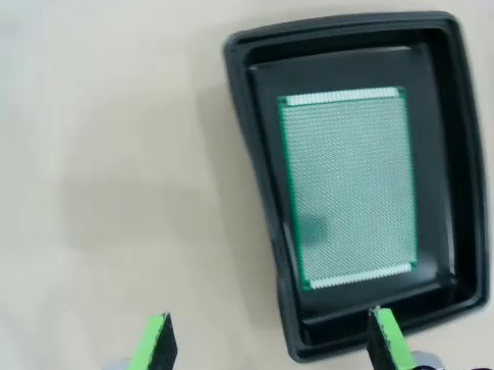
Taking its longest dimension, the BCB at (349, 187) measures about 12.2cm.
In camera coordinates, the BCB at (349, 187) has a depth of 22.2cm.
